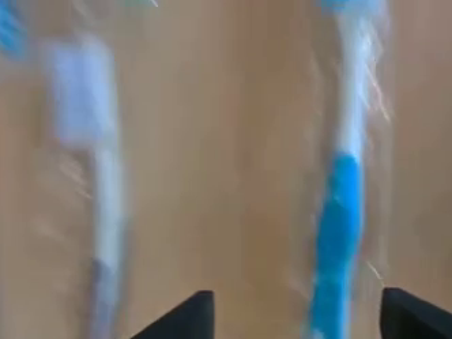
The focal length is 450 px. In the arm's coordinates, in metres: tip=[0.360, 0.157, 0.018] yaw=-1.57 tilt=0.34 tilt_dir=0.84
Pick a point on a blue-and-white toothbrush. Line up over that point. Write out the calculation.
Blue-and-white toothbrush: at (335, 255)
Spot straight below the gripper: (321, 288)
Offset right in the picture ≈ 0.004 m
Offset up in the picture ≈ 0.010 m
Picture right, in the arm's axes = (cos(yaw), sin(yaw)) = (cos(-1.57), sin(-1.57)) = (0.001, -1.000)
Picture up, in the arm's axes = (-sin(yaw), cos(yaw)) = (1.000, 0.001)
Move = offset right · picture right + offset up · picture up = 0.004 · (0.001, -1.000) + 0.010 · (1.000, 0.001) = (0.010, -0.004) m
Target = tip + move = (0.360, 0.157) + (0.010, -0.004) = (0.370, 0.153) m
Distance to move = √(0.010² + (-0.004)²) = 0.011 m
Lined up before the move (within 0.02 m)? 0.011 < 0.02, so yes
